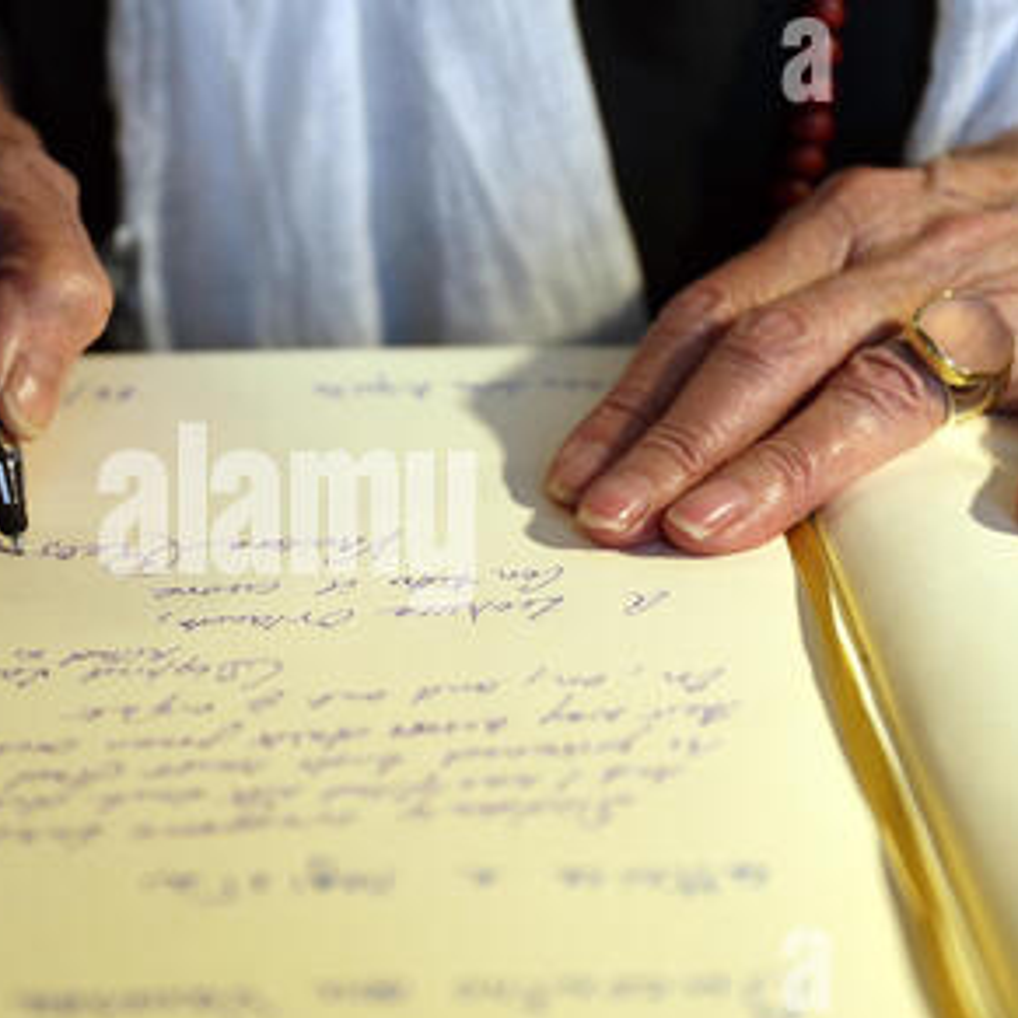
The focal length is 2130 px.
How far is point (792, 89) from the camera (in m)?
0.430
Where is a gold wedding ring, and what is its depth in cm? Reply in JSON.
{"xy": [963, 351], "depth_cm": 36.5}
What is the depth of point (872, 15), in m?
0.425
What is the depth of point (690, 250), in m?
0.463
